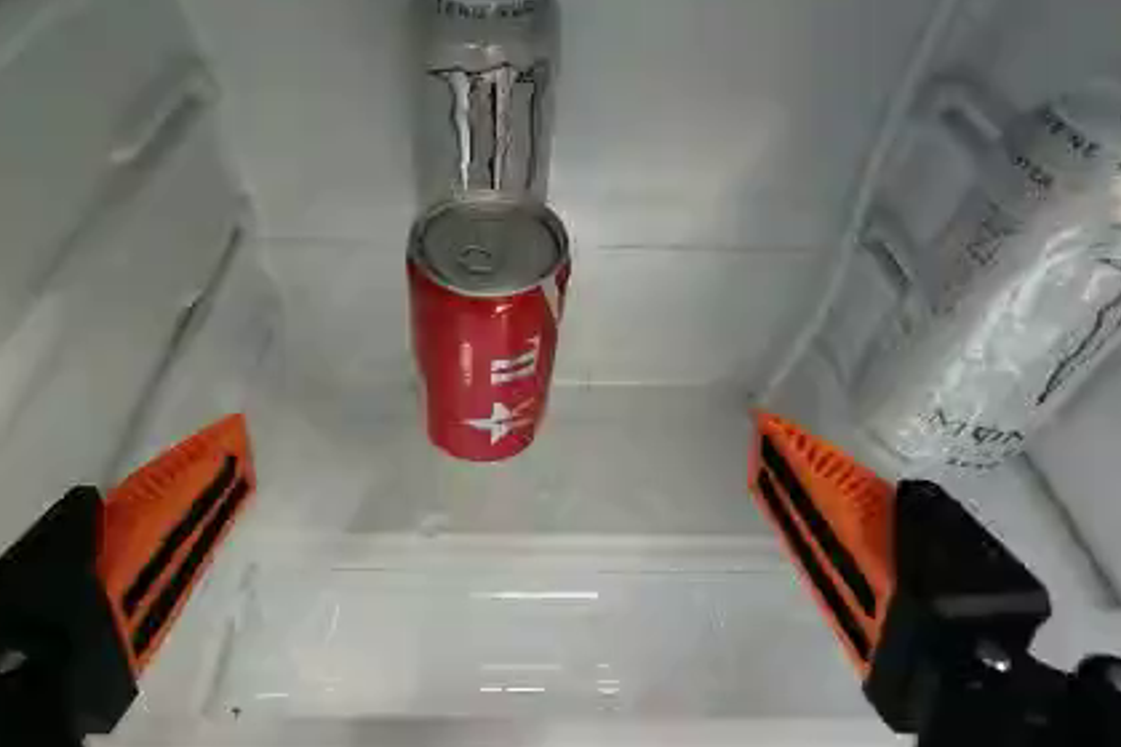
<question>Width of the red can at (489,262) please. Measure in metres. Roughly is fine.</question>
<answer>Best guess: 0.05 metres.</answer>
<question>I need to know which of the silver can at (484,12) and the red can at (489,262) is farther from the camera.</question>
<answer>The more distant is the silver can.</answer>
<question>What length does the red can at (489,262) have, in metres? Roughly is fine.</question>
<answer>That's around 0.10 metres.</answer>
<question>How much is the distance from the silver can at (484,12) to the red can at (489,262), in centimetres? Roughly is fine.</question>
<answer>Looks like 10 centimetres.</answer>
